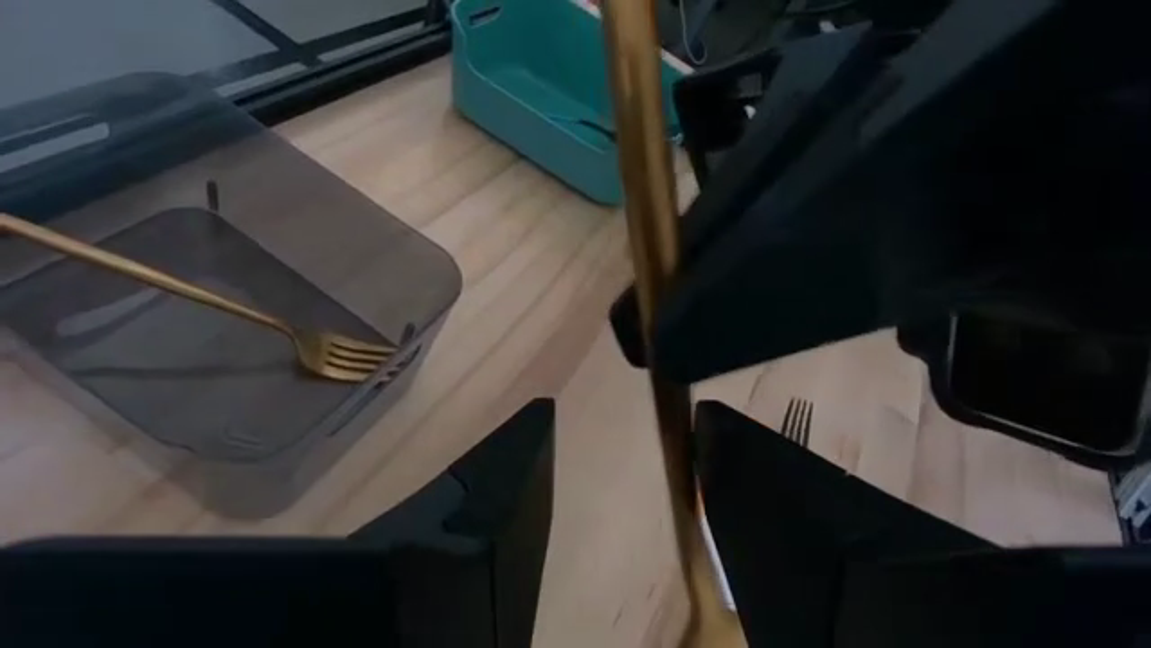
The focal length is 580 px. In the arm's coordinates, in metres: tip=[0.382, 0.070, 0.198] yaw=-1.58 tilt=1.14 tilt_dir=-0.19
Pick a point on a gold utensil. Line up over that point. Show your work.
Gold utensil: at (342, 359)
Going straight down, the gripper lands at: (633, 430)
Offset right in the image ≈ -0.075 m
Offset up in the image ≈ 0.142 m
Image right, in the arm's axes = (cos(yaw), sin(yaw)) = (cos(-1.58), sin(-1.58)) = (-0.009, -1.000)
Image up, in the arm's axes = (-sin(yaw), cos(yaw)) = (1.000, -0.009)
Move = offset right × image right + offset up × image up = -0.075 × (-0.009, -1.000) + 0.142 × (1.000, -0.009) = (0.143, 0.074) m
Goal = tip + move = (0.382, 0.070) + (0.143, 0.074) = (0.525, 0.144) m
Length of the move = √(0.143² + 0.074²) = 0.161 m
Lined up to begin with (within 0.02 m)? 0.161 ≥ 0.02, so no
